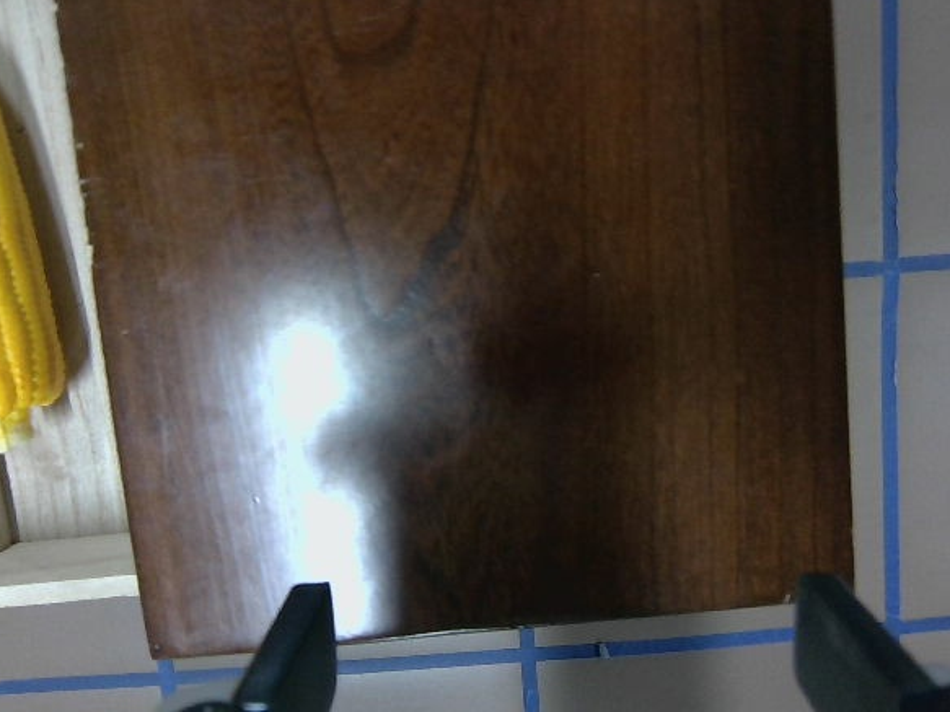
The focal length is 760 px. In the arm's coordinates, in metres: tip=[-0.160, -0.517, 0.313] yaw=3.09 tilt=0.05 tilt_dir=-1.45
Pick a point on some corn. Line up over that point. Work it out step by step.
Corn: at (10, 307)
Going straight down, the gripper lands at: (539, 463)
Gap right in the image ≈ -0.221 m
Gap up in the image ≈ 0.060 m
Image right, in the arm's axes = (cos(yaw), sin(yaw)) = (cos(3.09), sin(3.09)) = (-0.999, 0.052)
Image up, in the arm's axes = (-sin(yaw), cos(yaw)) = (-0.052, -0.999)
Move = gap right * image right + gap up * image up = -0.221 * (-0.999, 0.052) + 0.060 * (-0.052, -0.999) = (0.218, -0.071) m
New position = tip + move = (-0.160, -0.517) + (0.218, -0.071) = (0.058, -0.588) m
Length of the move = sqrt(0.218^2 + (-0.071)^2) = 0.229 m
Lined up before the move (within 0.02 m)? 0.229 >= 0.02, so no
